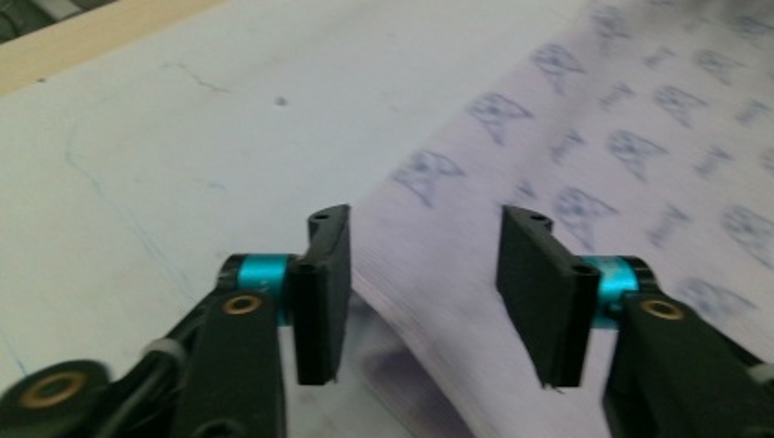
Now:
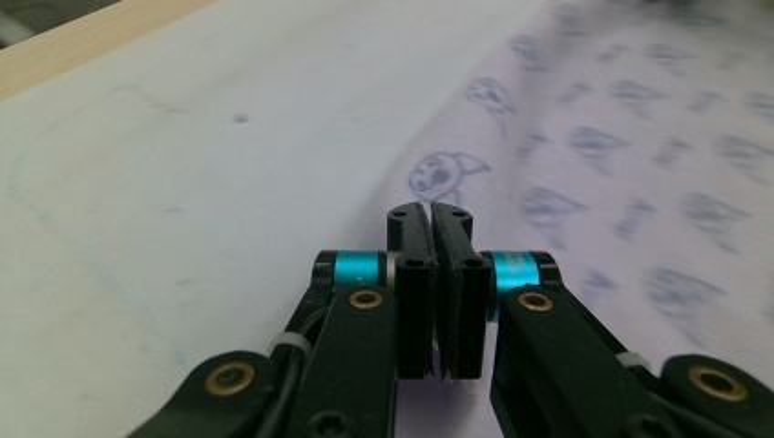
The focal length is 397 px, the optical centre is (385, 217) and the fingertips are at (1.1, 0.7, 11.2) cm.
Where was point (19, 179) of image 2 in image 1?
[74, 147]
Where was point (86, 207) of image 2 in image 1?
[134, 177]
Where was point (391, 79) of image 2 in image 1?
[429, 71]
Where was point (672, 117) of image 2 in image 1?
[715, 126]
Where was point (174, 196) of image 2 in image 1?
[215, 172]
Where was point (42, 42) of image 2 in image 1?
[95, 18]
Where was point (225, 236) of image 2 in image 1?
[261, 213]
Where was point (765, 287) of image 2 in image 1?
out of view
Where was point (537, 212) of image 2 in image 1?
[570, 213]
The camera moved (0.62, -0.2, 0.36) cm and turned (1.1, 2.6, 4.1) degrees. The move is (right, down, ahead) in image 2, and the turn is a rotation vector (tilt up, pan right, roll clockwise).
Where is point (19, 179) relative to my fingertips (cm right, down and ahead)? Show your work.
In image 1: (74, 147)
Lens distortion: small
Corrected for the turn = (74, 147) rotated by (-1.1, -2.6, -4.1) degrees = (41, 176)
Parallax in x = 41 - 19 = 22 px
Pixels from centre = 41 - 385 = -344 px
Depth = (focal length · move right - pixels from centre · move ahead) / parallax = (397 · 0.62 - (-344) · 0.36) / 22 = (246.14 - (-123.84)) / 22 = 369.98 / 22 = 16.8 cm
Right of the camera ≈ -15.7 cm
Down from the camera ≈ -1.6 cm
From the fingertips = (right, down, depth) - fingertips = (-15.7, -1.6, 16.8) - (1.1, 0.7, 11.2) = (-16.8, -2.3, 5.6) cm
Is that point where the fingertips would close? no
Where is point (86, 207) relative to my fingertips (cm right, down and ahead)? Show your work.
In image 1: (134, 177)
Lens distortion: small
Corrected for the turn = (134, 177) rotated by (-1.1, -2.6, -4.1) degrees = (106, 203)
Parallax in x = 106 - 86 = 20 px
Pixels from centre = 106 - 385 = -279 px
Depth = (focal length · move right - pixels from centre · move ahead) / parallax = (397 · 0.62 - (-279) · 0.36) / 20 = (246.14 - (-100.44)) / 20 = 346.58 / 20 = 17.3 cm
Right of the camera ≈ -13.2 cm
Down from the camera ≈ -0.5 cm
From the fingertips = (right, down, depth) - fingertips = (-13.2, -0.5, 17.3) - (1.1, 0.7, 11.2) = (-14.3, -1.2, 6.1) cm
Is that point where the fingertips would close? no
